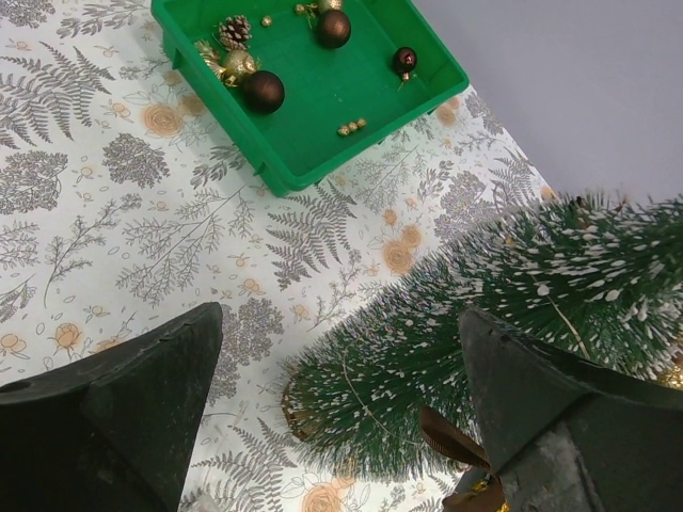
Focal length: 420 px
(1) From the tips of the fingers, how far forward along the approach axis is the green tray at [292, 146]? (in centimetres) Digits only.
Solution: 35.2
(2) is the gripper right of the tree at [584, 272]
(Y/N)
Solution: N
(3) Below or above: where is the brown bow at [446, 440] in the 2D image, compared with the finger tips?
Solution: below
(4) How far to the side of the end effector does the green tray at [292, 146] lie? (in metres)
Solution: 0.062 left
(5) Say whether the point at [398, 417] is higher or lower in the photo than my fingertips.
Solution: lower
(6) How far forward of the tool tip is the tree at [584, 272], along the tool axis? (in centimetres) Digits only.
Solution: 1.1
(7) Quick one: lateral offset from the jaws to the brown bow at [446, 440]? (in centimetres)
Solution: 4.4 right
